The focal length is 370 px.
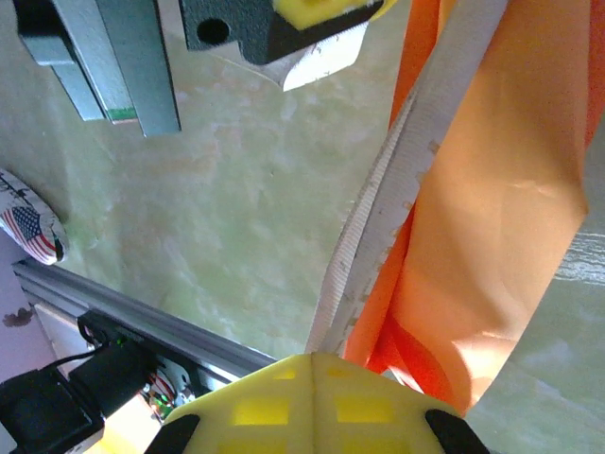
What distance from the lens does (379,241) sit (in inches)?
3.57

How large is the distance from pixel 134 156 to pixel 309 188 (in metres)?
0.156

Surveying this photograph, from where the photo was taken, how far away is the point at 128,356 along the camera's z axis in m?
0.392

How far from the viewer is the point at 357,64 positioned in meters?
0.159

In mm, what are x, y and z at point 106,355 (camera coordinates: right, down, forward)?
(-211, 135, 387)

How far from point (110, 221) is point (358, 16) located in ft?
1.063

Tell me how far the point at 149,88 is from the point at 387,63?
0.374ft

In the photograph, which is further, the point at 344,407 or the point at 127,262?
the point at 127,262

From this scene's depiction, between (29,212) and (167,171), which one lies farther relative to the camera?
(29,212)

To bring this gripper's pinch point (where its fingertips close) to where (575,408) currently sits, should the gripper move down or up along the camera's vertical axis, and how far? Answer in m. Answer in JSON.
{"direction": "down", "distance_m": 0.046}

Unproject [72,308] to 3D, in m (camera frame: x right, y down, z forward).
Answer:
(-0.318, 0.111, 0.498)

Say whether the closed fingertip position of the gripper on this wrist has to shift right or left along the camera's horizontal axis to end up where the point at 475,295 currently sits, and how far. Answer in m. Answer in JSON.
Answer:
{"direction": "right", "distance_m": 0.046}

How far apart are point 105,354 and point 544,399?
396 millimetres

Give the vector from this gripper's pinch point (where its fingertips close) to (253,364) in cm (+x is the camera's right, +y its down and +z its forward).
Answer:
(-4.4, 7.6, 20.9)

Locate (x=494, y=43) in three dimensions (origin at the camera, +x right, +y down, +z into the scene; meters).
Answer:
(0.045, -0.043, 0.086)

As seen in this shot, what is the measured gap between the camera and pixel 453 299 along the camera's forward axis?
108mm

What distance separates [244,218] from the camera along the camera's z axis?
238mm

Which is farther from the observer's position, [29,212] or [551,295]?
[29,212]

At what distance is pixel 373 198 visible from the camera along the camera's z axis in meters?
0.088

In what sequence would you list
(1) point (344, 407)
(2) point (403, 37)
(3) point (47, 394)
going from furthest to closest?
(3) point (47, 394) > (2) point (403, 37) > (1) point (344, 407)

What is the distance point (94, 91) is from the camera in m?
0.067

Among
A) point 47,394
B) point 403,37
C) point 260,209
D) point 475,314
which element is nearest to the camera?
point 475,314

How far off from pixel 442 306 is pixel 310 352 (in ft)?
0.149

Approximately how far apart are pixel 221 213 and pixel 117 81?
0.605 feet

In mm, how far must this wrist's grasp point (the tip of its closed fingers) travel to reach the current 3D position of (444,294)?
46

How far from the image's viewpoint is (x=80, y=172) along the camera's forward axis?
333mm

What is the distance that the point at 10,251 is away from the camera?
569mm
